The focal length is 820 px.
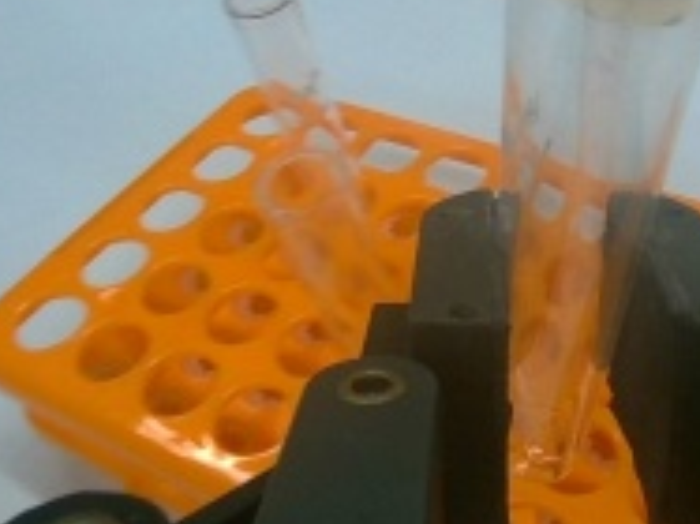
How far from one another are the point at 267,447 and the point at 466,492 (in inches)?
4.25

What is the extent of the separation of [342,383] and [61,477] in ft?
0.646

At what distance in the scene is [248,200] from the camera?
0.787 ft

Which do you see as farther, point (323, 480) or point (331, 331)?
point (331, 331)

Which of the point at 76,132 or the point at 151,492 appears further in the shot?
the point at 76,132

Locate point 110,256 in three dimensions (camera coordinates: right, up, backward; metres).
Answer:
(-0.066, 0.002, -0.245)

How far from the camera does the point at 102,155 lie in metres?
0.355

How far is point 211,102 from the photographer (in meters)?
0.367

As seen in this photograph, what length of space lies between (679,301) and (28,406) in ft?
0.596

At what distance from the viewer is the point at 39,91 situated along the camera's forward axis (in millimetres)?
397

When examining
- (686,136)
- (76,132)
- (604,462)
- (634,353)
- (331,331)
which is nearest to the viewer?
(634,353)

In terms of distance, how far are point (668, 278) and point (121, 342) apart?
0.538 feet

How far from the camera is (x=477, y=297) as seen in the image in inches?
3.10

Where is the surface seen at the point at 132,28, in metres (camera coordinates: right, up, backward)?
(-0.103, 0.114, -0.423)

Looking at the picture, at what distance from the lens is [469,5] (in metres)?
0.386

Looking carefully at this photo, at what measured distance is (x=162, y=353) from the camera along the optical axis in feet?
0.675

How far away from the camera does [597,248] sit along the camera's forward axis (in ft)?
0.246
